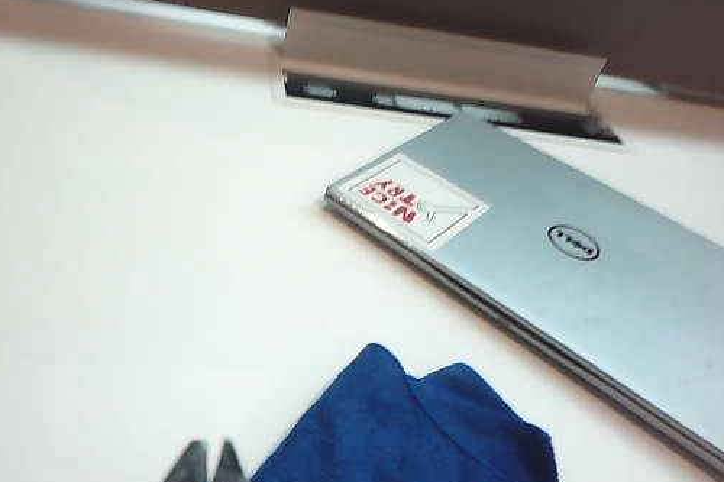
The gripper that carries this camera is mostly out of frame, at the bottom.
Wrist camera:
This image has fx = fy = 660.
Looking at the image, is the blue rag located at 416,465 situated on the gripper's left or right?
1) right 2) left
1
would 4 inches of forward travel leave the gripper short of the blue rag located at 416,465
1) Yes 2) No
1
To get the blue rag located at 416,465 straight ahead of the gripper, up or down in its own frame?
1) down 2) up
1
